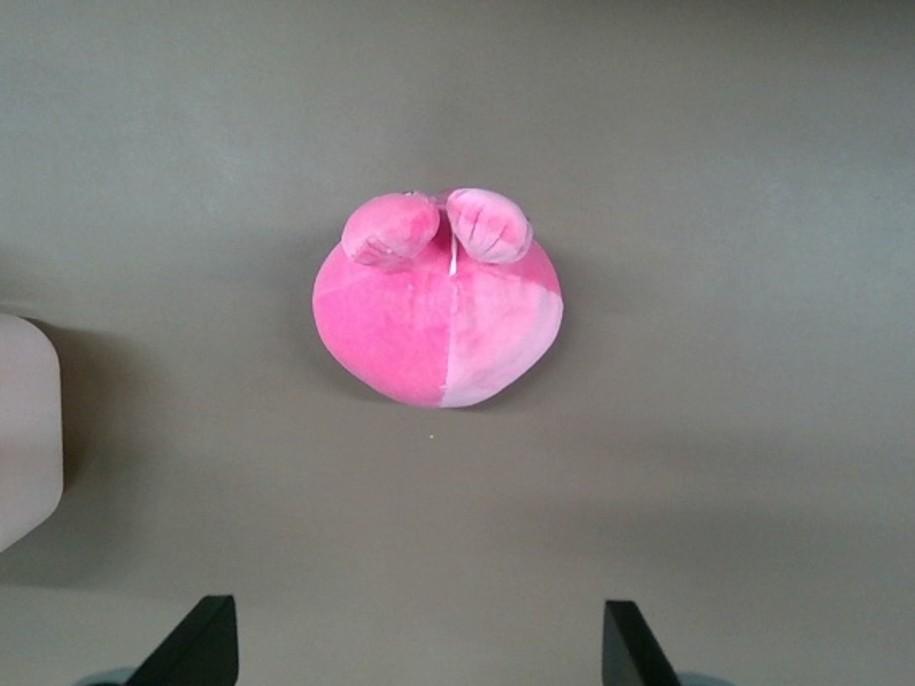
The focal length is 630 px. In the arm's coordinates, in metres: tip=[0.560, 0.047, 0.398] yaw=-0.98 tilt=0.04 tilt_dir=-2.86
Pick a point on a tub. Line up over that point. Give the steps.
Tub: pixel (5, 437)
Where the gripper would land: (454, 405)
Offset right in the picture: about -0.335 m
Offset up in the picture: about -0.020 m
Picture right, in the arm's axes = (cos(yaw), sin(yaw)) = (cos(-0.98), sin(-0.98)) = (0.557, -0.830)
Picture up, in the arm's axes = (-sin(yaw), cos(yaw)) = (0.830, 0.557)
Move = offset right * picture right + offset up * picture up = -0.335 * (0.557, -0.830) + (-0.020) * (0.830, 0.557) = (-0.203, 0.267) m
Target = tip + move = (0.560, 0.047) + (-0.203, 0.267) = (0.357, 0.314) m
Distance to move = sqrt((-0.203)^2 + 0.267^2) = 0.335 m
Lined up to begin with (within 0.02 m)? 0.335 >= 0.02, so no
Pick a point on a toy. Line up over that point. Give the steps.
Toy: pixel (437, 314)
Where the gripper would land: (454, 405)
Offset right in the picture: about -0.009 m
Offset up in the picture: about 0.069 m
Picture right, in the arm's axes = (cos(yaw), sin(yaw)) = (cos(-0.98), sin(-0.98)) = (0.557, -0.830)
Picture up, in the arm's axes = (-sin(yaw), cos(yaw)) = (0.830, 0.557)
Move = offset right * picture right + offset up * picture up = -0.009 * (0.557, -0.830) + 0.069 * (0.830, 0.557) = (0.052, 0.046) m
Target = tip + move = (0.560, 0.047) + (0.052, 0.046) = (0.612, 0.093) m
Distance to move = sqrt(0.052^2 + 0.046^2) = 0.069 m
Lined up to begin with (within 0.02 m)? 0.069 >= 0.02, so no
